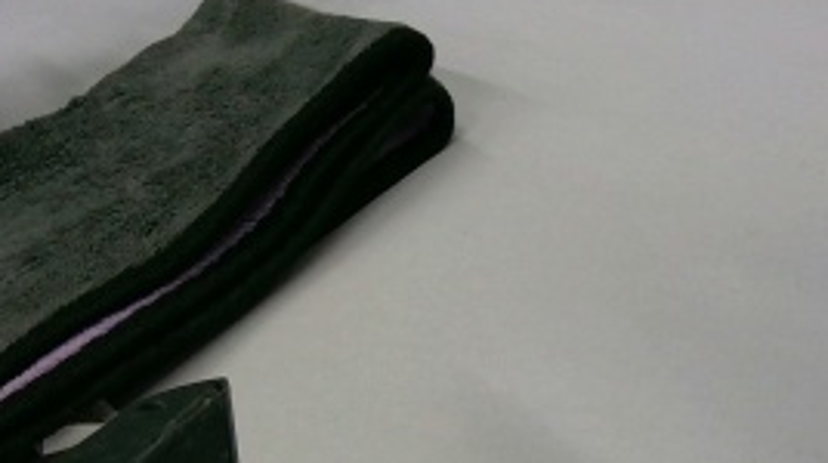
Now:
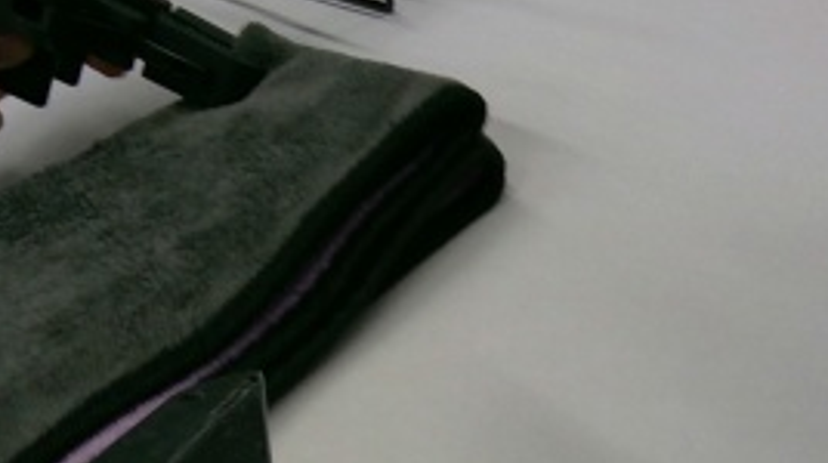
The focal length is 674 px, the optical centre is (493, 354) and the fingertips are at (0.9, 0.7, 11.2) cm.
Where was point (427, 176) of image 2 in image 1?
[381, 115]
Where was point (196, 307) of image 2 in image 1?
[160, 232]
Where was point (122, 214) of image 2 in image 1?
[97, 161]
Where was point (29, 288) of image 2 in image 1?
[8, 227]
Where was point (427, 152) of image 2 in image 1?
[378, 92]
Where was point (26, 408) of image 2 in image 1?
[0, 323]
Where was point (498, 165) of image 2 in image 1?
[448, 107]
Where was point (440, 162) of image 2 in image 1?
[389, 99]
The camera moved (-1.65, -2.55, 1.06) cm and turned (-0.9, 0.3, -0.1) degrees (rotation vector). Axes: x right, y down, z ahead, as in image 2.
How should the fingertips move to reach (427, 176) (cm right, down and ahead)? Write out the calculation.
In image 1: (381, 115)
Lens distortion: small
With the camera's turn undone = (381, 115) rotated by (0.9, -0.3, 0.1) degrees = (377, 103)
Parallax in y = 103 − 176 = -73 px
Pixels from centre = 103 − 354 = -251 px
Depth = (focal length × move down − pixels from centre × move ahead) / parallax = (674 × (-2.55) − (-251) × 1.06) / (-73) = (-1718.7 − (-266.06)) / (-73) = -1452.64 / (-73) = 19.9 cm
Right of the camera = (x − centre x) × depth / focal length = (427 − 493) × 19.9 / 674 = -1.9 cm
Down from the camera = (y − centre y) × depth / focal length = (176 − 354) × 19.9 / 674 = -5.3 cm
Offset = (right, down, depth) − fingertips = (-1.9, -5.3, 19.9) − (0.9, 0.7, 11.2) = (-2.8, -6.0, 8.7) cm
Would closing now pinch that exact spot? no
